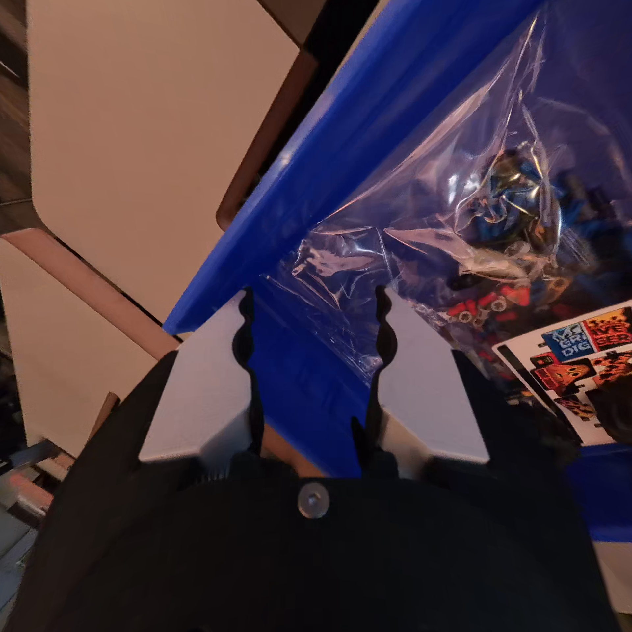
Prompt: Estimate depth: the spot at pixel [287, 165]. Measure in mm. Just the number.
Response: 71

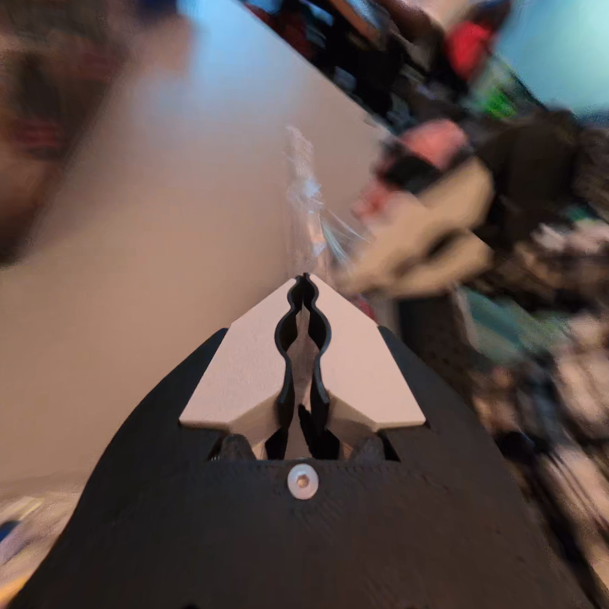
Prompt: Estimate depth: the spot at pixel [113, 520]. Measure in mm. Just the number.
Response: 47

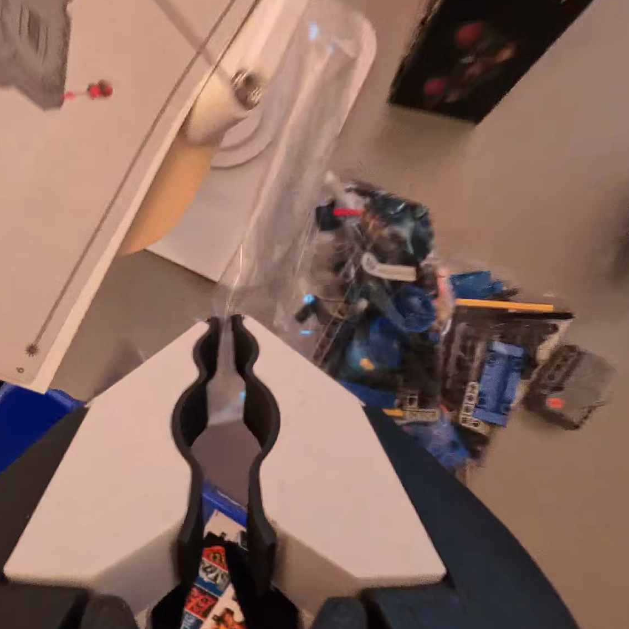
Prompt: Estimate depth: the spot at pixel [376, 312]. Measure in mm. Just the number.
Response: 301

